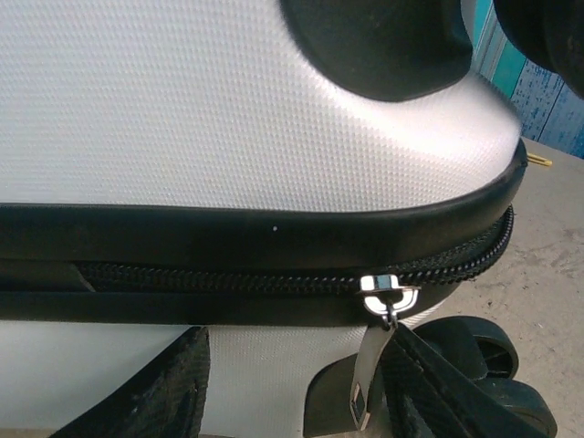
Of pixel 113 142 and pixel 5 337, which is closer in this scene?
pixel 113 142

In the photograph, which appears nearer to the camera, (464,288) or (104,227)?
(104,227)

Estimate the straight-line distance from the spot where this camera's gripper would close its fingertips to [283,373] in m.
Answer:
0.009

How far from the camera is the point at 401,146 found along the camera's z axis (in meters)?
0.07

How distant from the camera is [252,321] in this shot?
3.12 inches

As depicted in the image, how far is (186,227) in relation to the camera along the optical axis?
0.06 m

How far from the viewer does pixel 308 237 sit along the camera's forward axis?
0.227 ft

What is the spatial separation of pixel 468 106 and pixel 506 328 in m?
0.23

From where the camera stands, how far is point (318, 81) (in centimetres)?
6.2

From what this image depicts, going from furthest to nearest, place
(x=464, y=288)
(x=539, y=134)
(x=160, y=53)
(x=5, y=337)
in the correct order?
(x=539, y=134), (x=464, y=288), (x=5, y=337), (x=160, y=53)

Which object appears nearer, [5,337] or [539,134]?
[5,337]

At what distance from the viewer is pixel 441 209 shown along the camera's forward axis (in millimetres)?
71

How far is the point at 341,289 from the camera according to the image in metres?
0.07

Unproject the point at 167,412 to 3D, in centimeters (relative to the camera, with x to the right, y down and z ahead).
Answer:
(-1.9, 3.0, 5.4)

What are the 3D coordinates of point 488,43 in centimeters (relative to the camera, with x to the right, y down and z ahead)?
(37.8, -34.2, 68.4)

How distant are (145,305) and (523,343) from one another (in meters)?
0.25

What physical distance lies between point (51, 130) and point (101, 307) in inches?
1.49

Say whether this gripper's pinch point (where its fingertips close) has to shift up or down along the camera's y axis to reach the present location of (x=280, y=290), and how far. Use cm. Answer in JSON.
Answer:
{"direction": "up", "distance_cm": 1.9}

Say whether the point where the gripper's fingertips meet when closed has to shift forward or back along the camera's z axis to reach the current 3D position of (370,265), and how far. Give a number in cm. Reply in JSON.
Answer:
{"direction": "back", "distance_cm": 2.1}

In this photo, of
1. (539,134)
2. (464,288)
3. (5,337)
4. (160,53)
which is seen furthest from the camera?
(539,134)

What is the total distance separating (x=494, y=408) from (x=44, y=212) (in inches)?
3.28

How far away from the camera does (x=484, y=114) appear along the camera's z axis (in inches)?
2.98

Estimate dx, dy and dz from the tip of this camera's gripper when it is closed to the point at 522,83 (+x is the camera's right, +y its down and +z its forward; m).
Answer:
(0.433, -0.291, 0.572)

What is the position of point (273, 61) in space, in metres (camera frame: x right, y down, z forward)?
(-0.003, -0.027, 0.060)

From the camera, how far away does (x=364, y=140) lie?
67 millimetres

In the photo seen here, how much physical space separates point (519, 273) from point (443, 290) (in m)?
0.27
